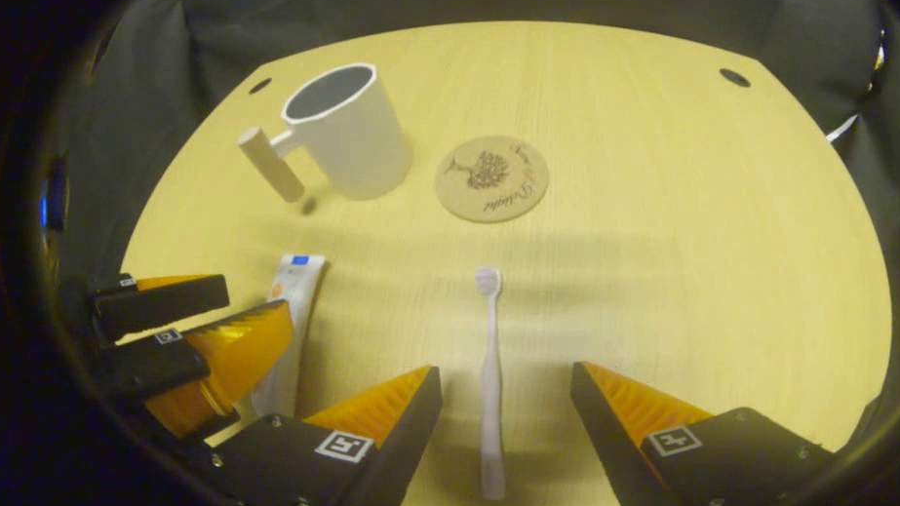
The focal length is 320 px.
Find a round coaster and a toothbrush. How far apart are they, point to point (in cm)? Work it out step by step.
Round coaster: at (494, 172), depth ~ 21.3 cm
Toothbrush: at (487, 276), depth ~ 17.9 cm
Offset across the image ~ 7.7 cm
Depth offset = 21.3 - 17.9 = 3.4 cm
Distance = sqrt(offset across the image**2 + depth offset**2) = sqrt(7.7**2 + 3.4**2) = 8.4 cm
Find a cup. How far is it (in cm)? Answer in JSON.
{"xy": [338, 115], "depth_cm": 14.3}
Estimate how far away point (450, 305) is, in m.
0.172
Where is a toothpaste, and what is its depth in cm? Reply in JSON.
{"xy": [295, 281], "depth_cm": 16.9}
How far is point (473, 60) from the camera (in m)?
0.318
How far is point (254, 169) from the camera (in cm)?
25.0
